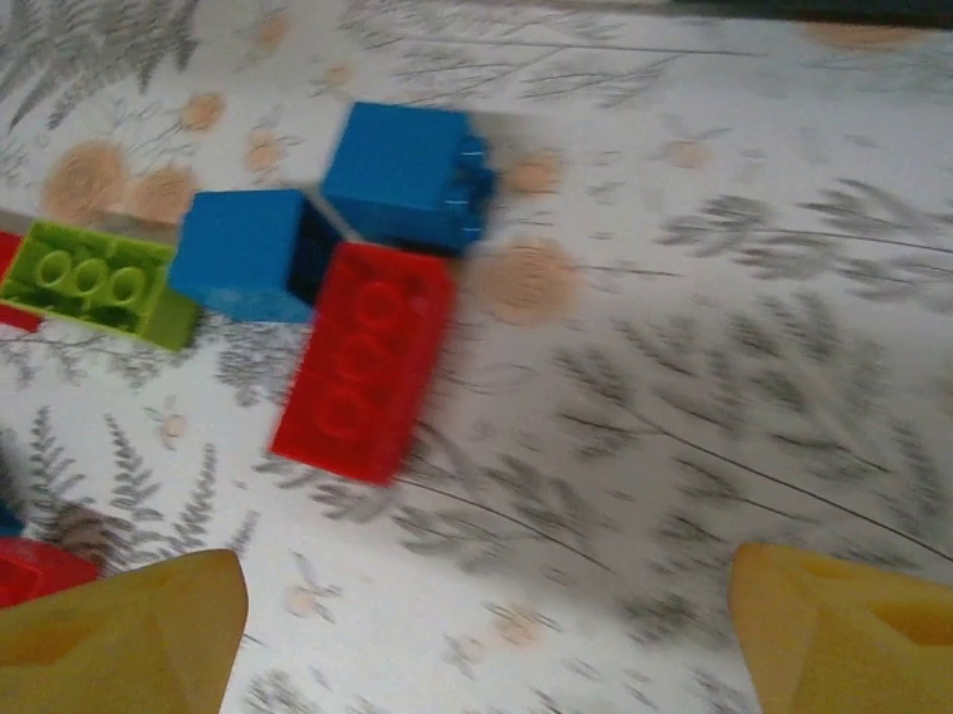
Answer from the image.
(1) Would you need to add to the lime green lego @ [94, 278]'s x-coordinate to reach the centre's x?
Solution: yes
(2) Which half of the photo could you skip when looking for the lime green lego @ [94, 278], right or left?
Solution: right
